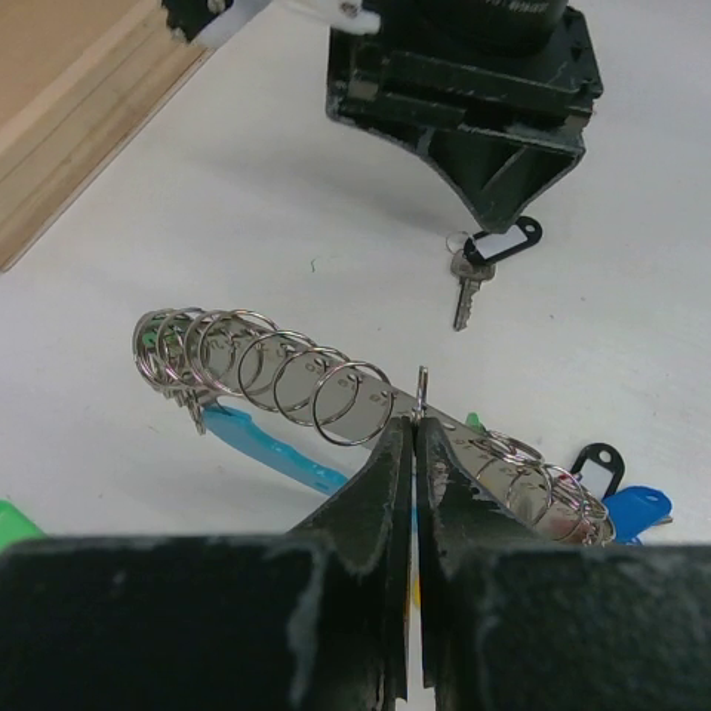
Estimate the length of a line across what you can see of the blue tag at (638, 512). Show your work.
Actual span ≈ 1.8 cm
Endpoints: (625, 489), (647, 528)
Apparent span = sqrt((647 - 625)^2 + (528 - 489)^2) = 45 px
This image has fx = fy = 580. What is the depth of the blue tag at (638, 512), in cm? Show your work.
Distance = focal length * actual span / apparent span = 580 * 1.8 / 45 = 23.2 cm
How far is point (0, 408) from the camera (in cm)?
29.7
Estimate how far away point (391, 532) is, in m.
0.078
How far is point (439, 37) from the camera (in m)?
0.188
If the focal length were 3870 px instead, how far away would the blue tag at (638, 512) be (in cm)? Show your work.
Distance = focal length * actual span / apparent span = 3870 * 1.8 / 45 = 154.8 cm
